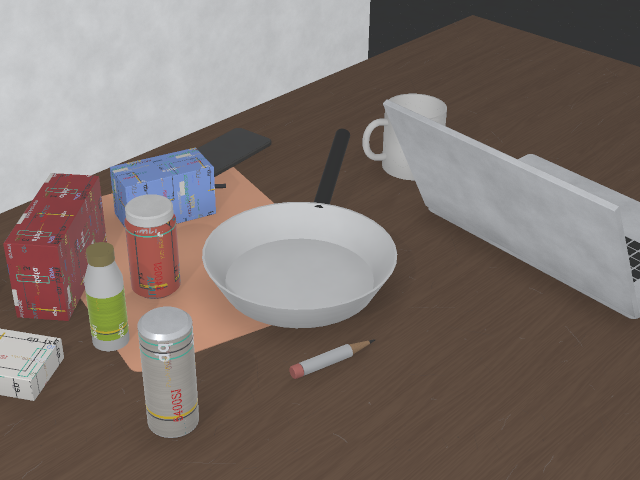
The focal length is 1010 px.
Depth-wise, of the can located at 169,371 and the box located at 167,180, the nearer is the can.
From the lens, pixel 175,313 is about thirty-nine inches away.
The estimated distance from pixel 411,200 to the can located at 169,371 is twenty-two inches.
In camera coordinates, pixel 294,149 has a depth of sixty-two inches.
The depth of the marker located at 326,359 is forty-four inches.
The estimated distance from the box located at 167,180 to the marker located at 326,359 is fourteen inches.
From the camera's viewpoint, the farther of the laptop located at 528,209 and pixel 411,200 is pixel 411,200.
Of pixel 0,335 and pixel 309,237, the one in front from the camera's view is pixel 0,335.
